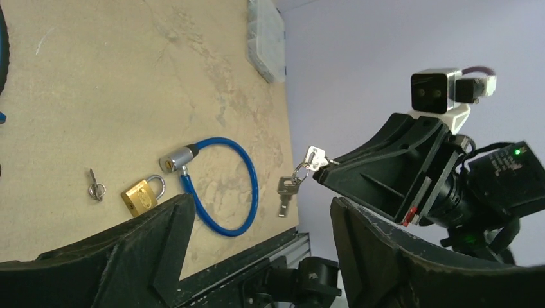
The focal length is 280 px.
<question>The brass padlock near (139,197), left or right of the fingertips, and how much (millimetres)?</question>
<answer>My estimate is 150 millimetres to the left.</answer>
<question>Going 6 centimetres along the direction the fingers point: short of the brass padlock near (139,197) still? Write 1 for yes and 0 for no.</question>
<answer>1</answer>
